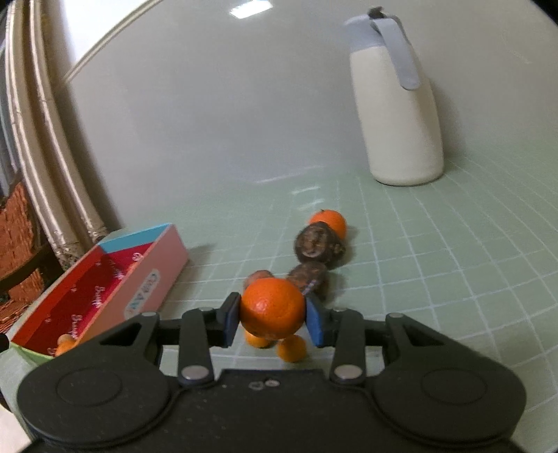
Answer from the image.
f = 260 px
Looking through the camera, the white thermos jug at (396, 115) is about twenty-nine centimetres away.
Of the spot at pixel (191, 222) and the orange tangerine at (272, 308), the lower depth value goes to the orange tangerine at (272, 308).
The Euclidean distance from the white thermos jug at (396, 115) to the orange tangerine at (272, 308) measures thirty-one centimetres.
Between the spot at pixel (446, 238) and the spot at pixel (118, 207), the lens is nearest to the spot at pixel (446, 238).
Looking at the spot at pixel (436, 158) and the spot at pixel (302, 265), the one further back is the spot at pixel (436, 158).
